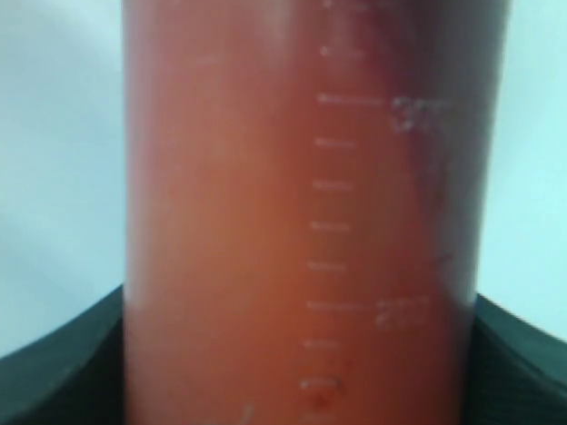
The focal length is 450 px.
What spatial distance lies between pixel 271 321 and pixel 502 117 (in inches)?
18.79

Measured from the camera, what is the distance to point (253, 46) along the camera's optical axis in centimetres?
6.4

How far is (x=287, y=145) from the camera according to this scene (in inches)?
2.62

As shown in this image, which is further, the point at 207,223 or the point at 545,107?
the point at 545,107

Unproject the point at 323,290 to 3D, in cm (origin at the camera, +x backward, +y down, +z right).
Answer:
(-7.1, 1.2, 0.6)

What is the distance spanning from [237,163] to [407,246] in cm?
3.1

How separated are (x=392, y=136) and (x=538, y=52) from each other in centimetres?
46.2

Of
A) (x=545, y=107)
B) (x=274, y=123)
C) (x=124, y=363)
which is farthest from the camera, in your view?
(x=545, y=107)

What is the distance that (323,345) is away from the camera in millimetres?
73

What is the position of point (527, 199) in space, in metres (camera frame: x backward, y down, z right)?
(-0.428, -0.013, 0.231)

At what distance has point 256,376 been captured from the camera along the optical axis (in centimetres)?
7.4

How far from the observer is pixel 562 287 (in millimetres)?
380

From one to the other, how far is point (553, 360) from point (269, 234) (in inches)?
2.05

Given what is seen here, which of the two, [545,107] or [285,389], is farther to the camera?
[545,107]

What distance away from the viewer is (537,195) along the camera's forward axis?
16.43 inches

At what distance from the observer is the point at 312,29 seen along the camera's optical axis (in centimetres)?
6.3

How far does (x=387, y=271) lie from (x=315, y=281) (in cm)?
1.2

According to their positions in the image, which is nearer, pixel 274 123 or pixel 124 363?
pixel 274 123

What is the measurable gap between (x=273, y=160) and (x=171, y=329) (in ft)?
0.114

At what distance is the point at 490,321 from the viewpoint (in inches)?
3.48

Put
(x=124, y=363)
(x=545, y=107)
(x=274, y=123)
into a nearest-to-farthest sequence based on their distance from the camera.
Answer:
1. (x=274, y=123)
2. (x=124, y=363)
3. (x=545, y=107)

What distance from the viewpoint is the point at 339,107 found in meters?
0.066

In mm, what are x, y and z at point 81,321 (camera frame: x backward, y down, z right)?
(-90, 21, -40)
